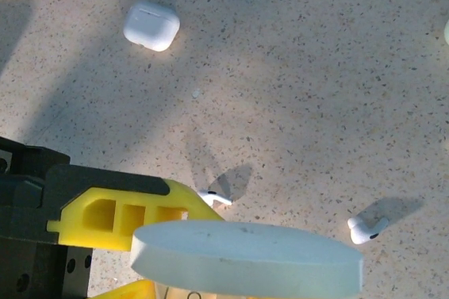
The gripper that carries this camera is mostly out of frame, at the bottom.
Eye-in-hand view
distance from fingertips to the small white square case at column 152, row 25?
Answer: Approximately 11.8 inches.
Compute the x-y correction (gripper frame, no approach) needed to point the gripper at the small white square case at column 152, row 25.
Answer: Left by 1.9 inches, then up by 2.9 inches.
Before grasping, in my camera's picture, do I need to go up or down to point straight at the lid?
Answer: Up.
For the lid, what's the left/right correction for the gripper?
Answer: Right by 0.4 inches.
